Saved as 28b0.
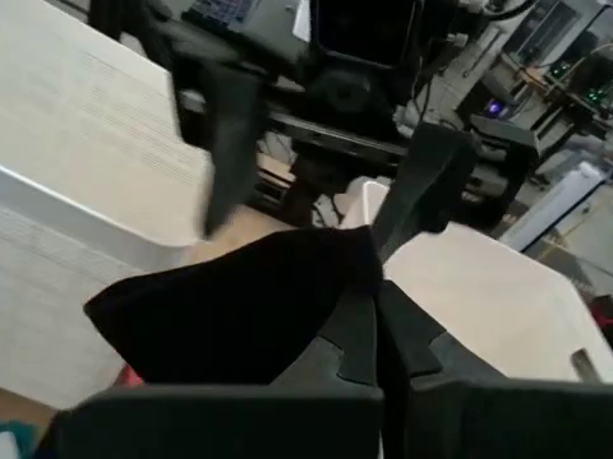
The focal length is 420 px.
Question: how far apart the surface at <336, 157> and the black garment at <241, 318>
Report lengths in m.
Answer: About 0.121 m

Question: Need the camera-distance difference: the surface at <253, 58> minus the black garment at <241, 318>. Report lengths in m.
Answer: About 0.810 m

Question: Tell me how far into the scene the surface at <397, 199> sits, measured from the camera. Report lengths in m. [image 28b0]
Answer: About 0.169 m

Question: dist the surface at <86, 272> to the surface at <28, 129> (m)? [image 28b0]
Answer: About 0.357 m

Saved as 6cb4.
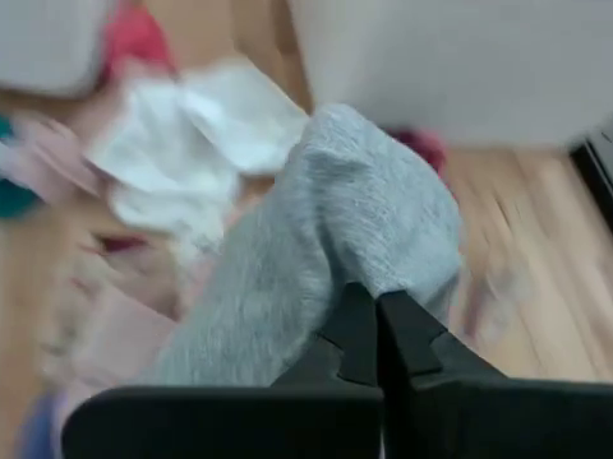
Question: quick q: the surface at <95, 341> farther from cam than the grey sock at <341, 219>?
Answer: Yes

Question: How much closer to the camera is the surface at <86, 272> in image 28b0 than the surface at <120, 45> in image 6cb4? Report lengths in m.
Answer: 0.048 m

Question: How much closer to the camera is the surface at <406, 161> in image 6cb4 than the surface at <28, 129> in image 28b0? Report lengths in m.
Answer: 0.402 m

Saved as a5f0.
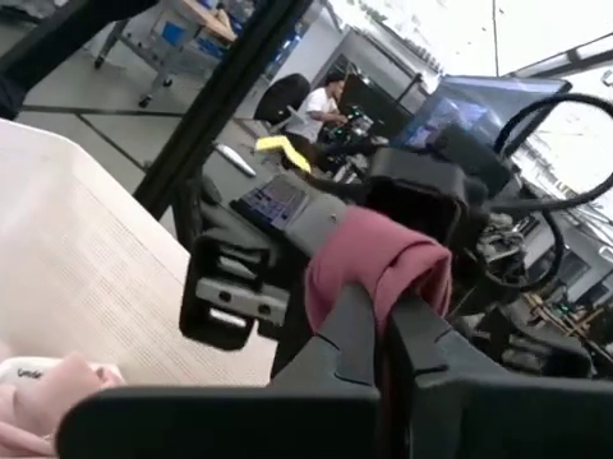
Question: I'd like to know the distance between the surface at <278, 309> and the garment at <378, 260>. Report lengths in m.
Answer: About 0.110 m

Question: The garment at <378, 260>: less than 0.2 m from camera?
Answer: Yes

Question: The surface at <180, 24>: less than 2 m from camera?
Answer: No

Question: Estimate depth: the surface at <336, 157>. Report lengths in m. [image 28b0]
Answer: About 0.222 m

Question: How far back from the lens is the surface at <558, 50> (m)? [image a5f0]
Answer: About 2.757 m

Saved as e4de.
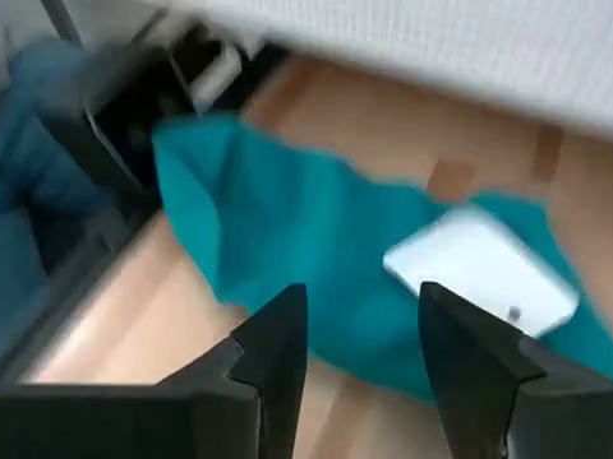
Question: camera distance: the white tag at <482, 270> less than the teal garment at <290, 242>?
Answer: Yes

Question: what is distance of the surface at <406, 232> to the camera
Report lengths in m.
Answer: About 0.139 m

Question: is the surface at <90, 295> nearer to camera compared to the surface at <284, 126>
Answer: Yes

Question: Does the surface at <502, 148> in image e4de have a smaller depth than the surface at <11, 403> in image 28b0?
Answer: Yes

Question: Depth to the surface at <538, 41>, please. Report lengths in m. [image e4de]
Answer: About 0.103 m

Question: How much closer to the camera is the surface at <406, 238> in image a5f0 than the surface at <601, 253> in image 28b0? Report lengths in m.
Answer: 3.849 m

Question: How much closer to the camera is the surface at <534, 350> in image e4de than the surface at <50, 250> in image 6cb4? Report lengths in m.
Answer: 0.216 m

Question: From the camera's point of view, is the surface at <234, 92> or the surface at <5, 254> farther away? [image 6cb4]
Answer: The surface at <234, 92>

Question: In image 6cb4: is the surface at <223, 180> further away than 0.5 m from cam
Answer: No

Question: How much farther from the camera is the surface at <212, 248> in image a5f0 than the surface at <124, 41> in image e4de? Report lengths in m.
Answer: 0.048 m

